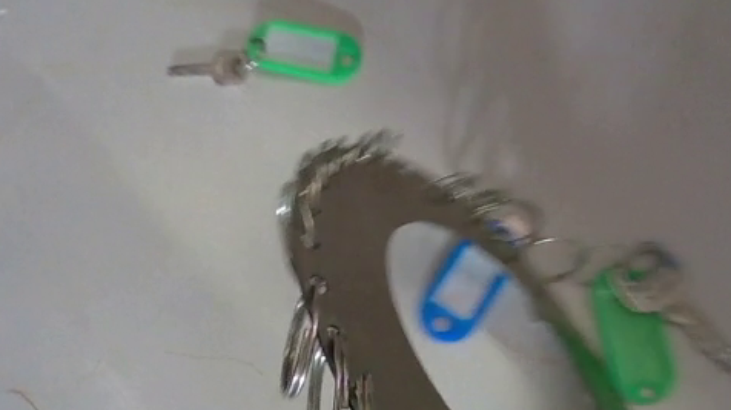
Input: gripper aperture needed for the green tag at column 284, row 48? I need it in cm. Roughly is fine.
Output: 2
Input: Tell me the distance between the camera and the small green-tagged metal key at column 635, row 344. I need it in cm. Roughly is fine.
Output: 21
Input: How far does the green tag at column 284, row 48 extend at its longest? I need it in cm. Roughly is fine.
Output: 5
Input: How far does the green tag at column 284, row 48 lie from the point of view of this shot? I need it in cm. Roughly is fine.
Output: 25
